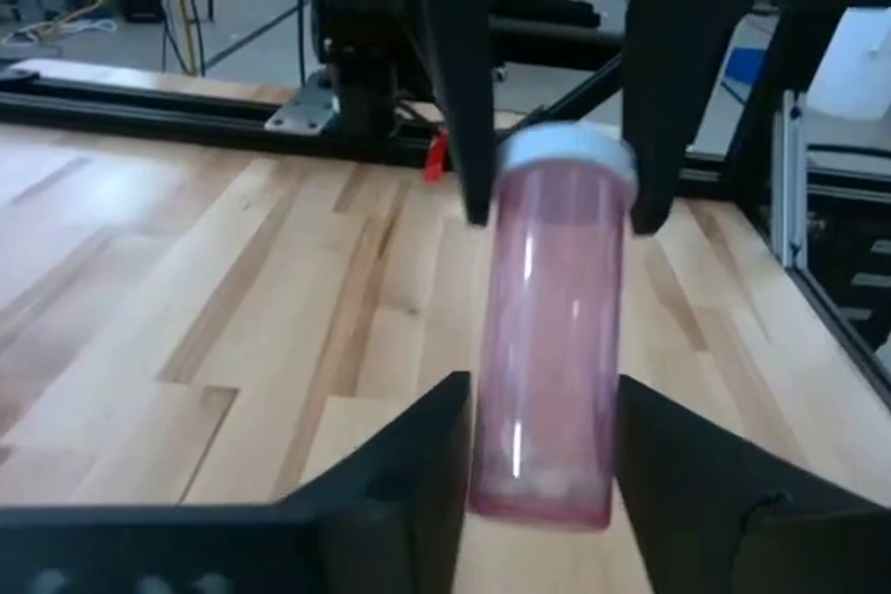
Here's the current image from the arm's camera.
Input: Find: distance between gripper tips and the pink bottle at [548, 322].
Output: 1.2 inches.
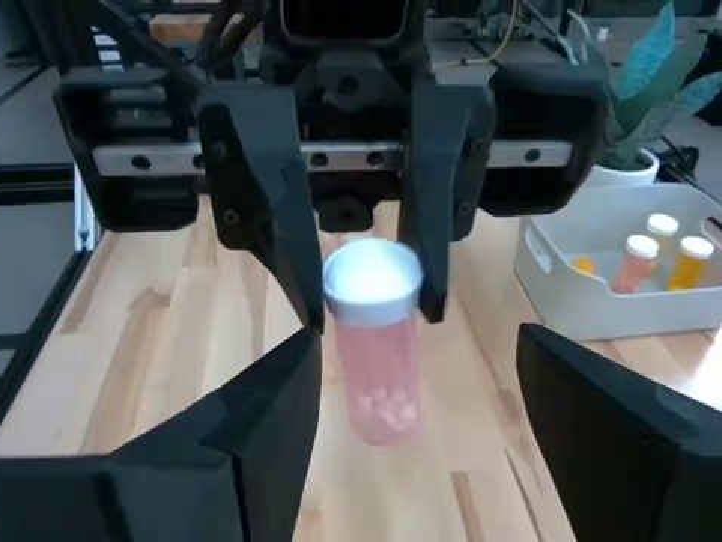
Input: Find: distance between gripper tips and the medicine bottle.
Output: 0.6 inches.
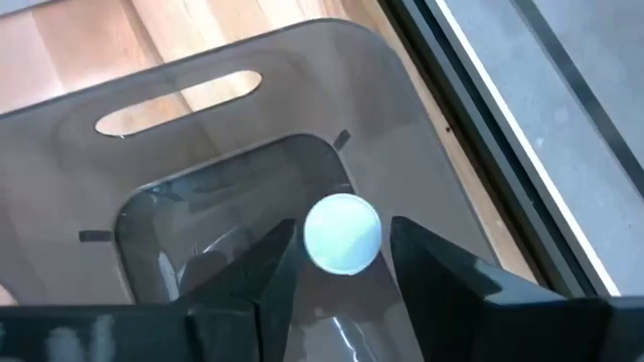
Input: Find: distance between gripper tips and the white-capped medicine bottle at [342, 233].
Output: 0.2 inches.
